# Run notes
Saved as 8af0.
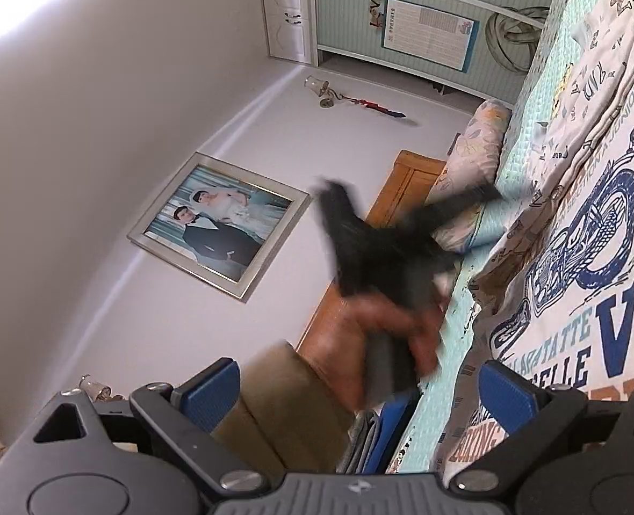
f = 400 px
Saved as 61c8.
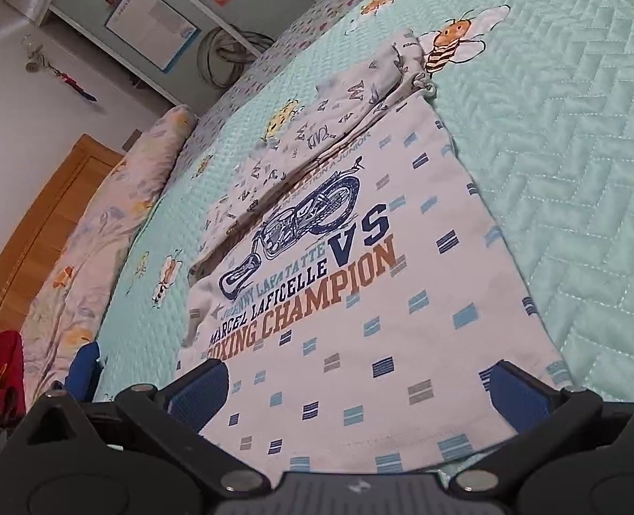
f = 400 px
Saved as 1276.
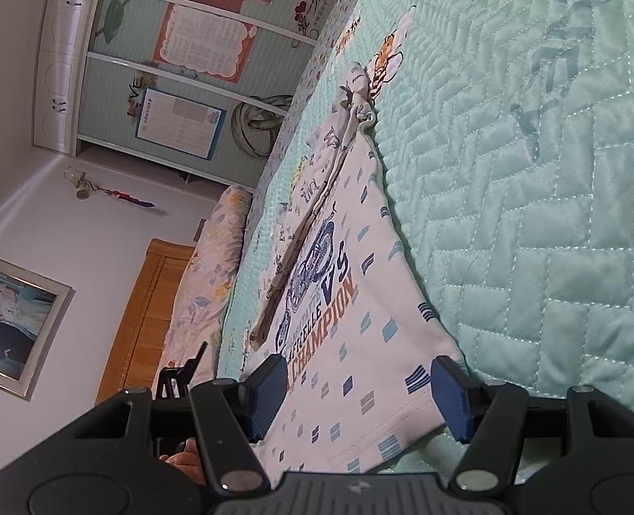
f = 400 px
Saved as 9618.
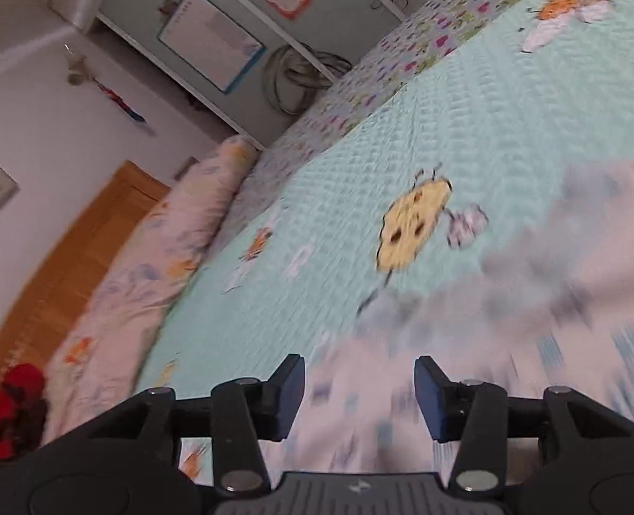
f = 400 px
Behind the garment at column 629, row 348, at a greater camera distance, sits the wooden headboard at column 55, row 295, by 1.23 m.
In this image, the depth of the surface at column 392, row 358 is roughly 0.20 m.
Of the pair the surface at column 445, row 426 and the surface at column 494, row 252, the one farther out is the surface at column 494, row 252.
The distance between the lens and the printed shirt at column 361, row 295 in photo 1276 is 0.26 m.
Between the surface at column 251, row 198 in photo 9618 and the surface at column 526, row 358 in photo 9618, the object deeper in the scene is the surface at column 251, row 198 in photo 9618.
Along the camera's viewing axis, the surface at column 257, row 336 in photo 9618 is 0.41 m out.
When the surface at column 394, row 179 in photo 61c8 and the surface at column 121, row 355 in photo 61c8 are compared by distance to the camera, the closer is the surface at column 394, row 179 in photo 61c8.
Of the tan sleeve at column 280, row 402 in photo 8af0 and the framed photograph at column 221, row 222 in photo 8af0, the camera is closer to the tan sleeve.
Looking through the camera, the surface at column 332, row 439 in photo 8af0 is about 0.30 m away.
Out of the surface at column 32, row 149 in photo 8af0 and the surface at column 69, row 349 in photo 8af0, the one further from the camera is the surface at column 69, row 349 in photo 8af0.
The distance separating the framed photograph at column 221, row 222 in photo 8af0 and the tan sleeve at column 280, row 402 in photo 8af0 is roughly 2.12 m.
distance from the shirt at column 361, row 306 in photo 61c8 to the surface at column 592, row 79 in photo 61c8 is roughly 0.21 m
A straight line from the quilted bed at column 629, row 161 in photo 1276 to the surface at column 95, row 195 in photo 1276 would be 3.13 m long.
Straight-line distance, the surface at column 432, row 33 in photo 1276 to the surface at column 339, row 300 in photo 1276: 0.23 m.
